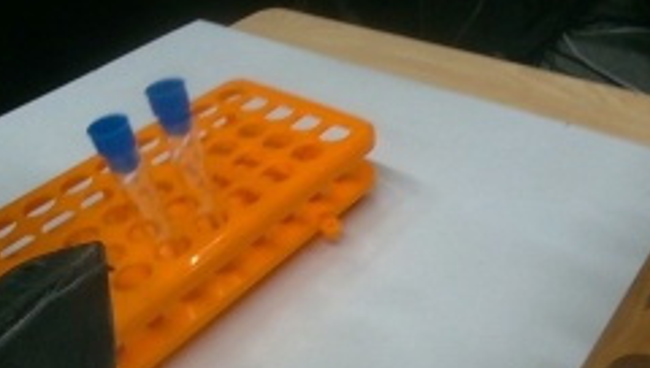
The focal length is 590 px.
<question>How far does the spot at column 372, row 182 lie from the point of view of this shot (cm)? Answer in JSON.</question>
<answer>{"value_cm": 34.2}</answer>
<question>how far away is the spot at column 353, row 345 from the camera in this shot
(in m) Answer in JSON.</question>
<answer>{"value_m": 0.270}</answer>
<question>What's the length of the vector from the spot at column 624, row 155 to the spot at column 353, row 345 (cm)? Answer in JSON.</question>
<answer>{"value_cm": 21.3}</answer>
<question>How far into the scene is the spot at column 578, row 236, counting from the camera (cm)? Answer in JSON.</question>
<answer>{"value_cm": 30.7}</answer>
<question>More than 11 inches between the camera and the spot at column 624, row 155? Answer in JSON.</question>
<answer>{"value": true}</answer>
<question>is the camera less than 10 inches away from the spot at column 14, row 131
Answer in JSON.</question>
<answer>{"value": false}</answer>
